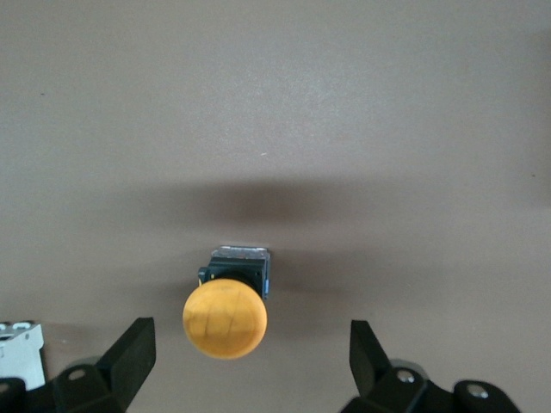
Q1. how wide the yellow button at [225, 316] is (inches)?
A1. 1.5 in

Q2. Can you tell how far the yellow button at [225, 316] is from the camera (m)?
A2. 0.151 m

